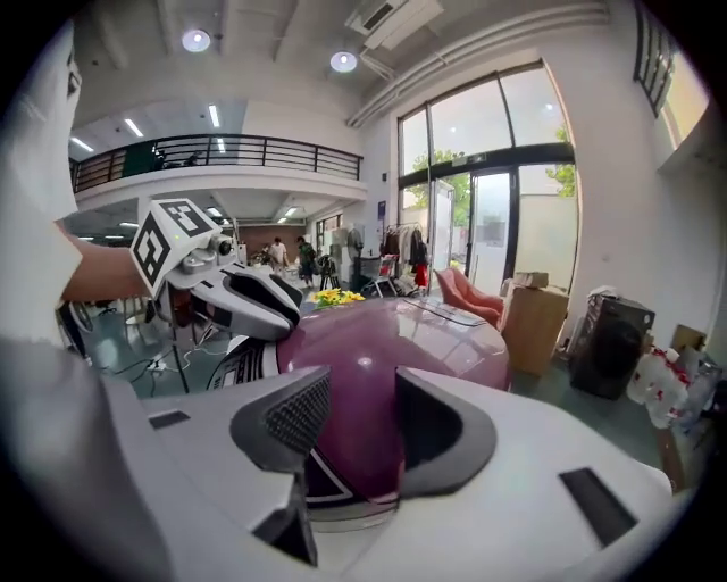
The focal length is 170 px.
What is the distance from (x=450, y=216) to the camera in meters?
3.453

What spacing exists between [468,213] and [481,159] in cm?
99.3

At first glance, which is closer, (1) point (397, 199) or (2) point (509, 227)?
(2) point (509, 227)

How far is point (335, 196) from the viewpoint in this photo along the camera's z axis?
4.124m

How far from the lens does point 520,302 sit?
1.226 meters

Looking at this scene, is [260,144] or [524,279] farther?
[260,144]

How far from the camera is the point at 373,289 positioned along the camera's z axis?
3.894 m

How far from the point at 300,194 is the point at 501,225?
4708 millimetres

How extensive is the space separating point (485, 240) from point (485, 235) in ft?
0.255

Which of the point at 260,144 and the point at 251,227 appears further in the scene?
the point at 251,227

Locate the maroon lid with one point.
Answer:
(386, 335)

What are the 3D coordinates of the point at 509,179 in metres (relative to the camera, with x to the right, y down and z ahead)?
(2.290, -1.684, 1.969)

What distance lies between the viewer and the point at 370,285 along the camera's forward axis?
147.03 inches

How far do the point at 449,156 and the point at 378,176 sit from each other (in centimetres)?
181.0

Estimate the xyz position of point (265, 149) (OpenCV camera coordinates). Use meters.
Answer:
(-2.303, -3.174, 3.054)

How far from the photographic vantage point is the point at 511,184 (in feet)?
6.436

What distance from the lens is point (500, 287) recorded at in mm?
2438

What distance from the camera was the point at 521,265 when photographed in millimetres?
2095
